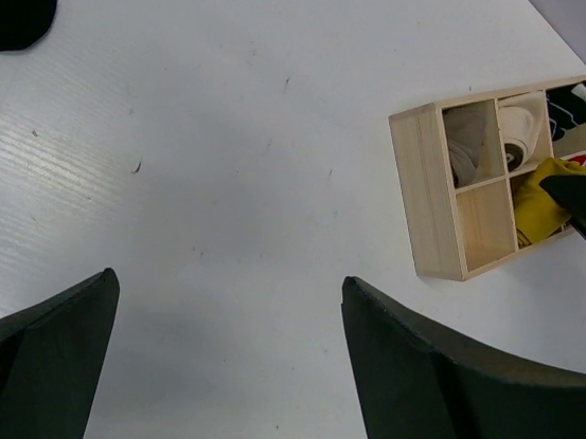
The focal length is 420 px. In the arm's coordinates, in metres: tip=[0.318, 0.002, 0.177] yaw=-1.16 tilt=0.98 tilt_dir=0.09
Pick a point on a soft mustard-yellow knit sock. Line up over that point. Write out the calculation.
Soft mustard-yellow knit sock: pixel (539, 216)
Going straight down, the gripper lands at: (138, 263)
Error right in the picture: about 0.365 m
Error up in the picture: about 0.046 m
Picture right, in the arm's axes = (cos(yaw), sin(yaw)) = (cos(-1.16), sin(-1.16)) = (0.399, -0.917)
Picture up, in the arm's axes = (-sin(yaw), cos(yaw)) = (0.917, 0.399)
Move = error right * picture right + error up * picture up = 0.365 * (0.399, -0.917) + 0.046 * (0.917, 0.399) = (0.188, -0.316) m
Goal = tip + move = (0.318, 0.002) + (0.188, -0.316) = (0.506, -0.314) m
Length of the move = sqrt(0.188^2 + (-0.316)^2) = 0.368 m
Lined up already (within 0.02 m)? 0.368 >= 0.02, so no
